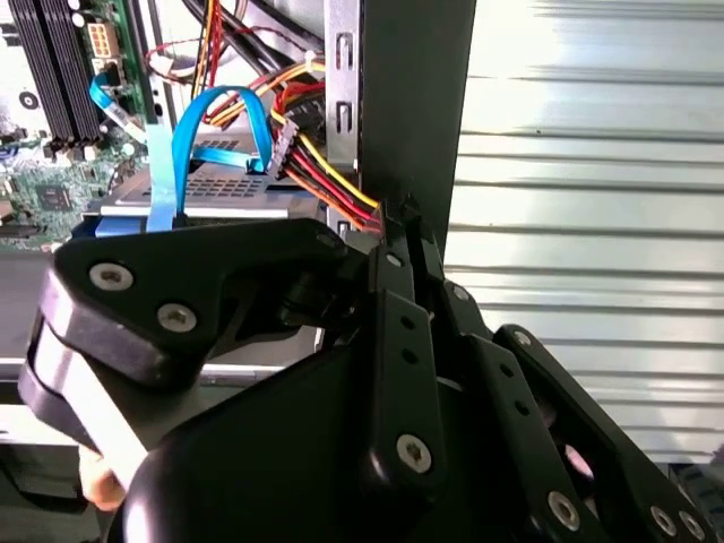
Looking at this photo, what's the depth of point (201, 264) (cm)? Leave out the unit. 8.5
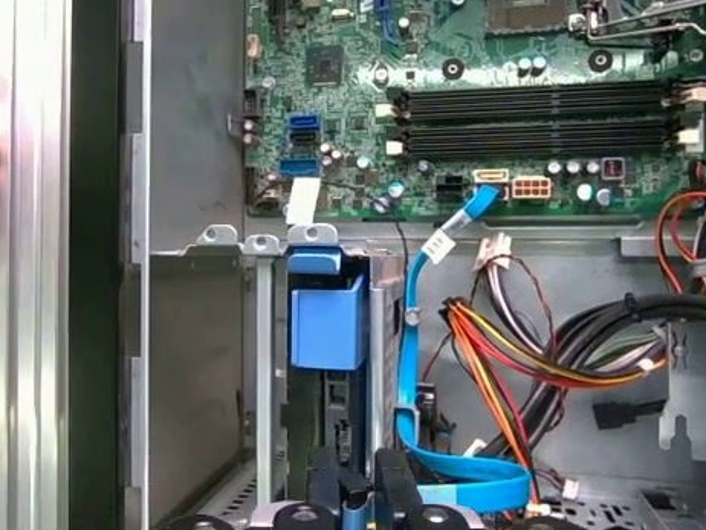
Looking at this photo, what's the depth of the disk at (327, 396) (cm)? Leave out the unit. 21.0
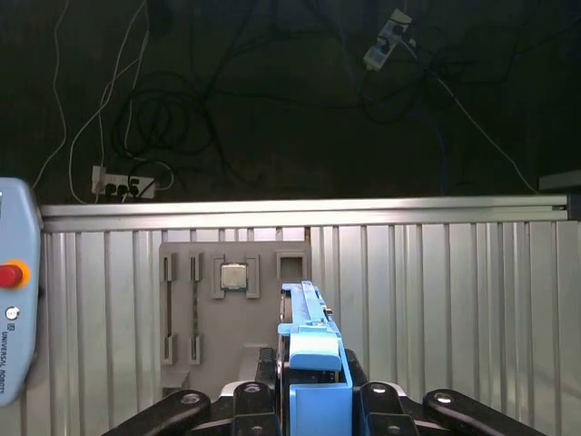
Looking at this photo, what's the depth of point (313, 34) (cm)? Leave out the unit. 131.3
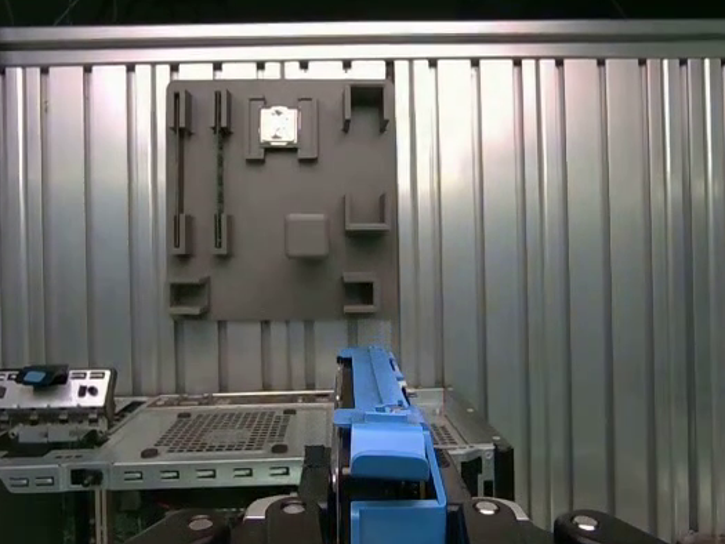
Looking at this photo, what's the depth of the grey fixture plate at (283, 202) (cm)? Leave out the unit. 48.6
